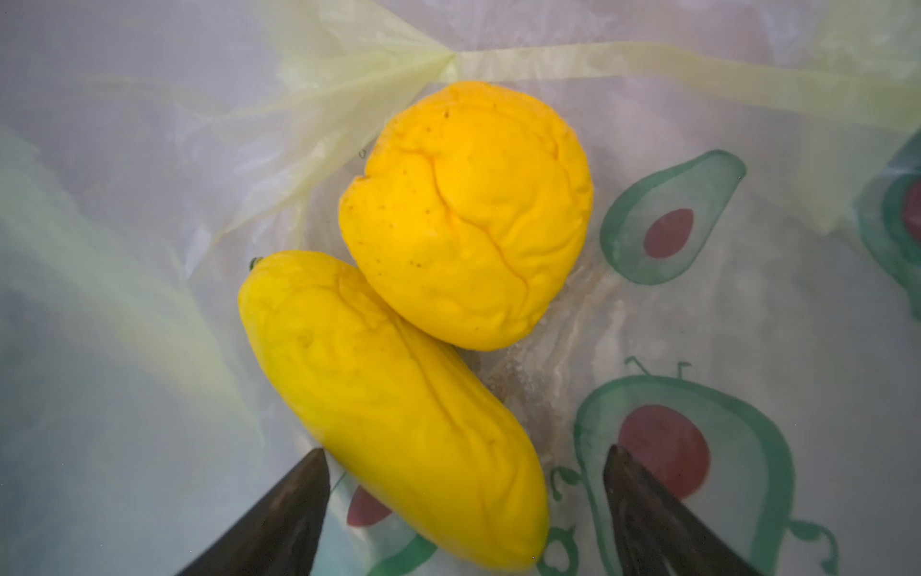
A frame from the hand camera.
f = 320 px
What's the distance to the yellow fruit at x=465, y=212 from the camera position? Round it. The photo places the yellow fruit at x=465, y=212 at a depth of 8 centimeters.
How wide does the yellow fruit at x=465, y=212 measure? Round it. The estimated width of the yellow fruit at x=465, y=212 is 6 centimeters.
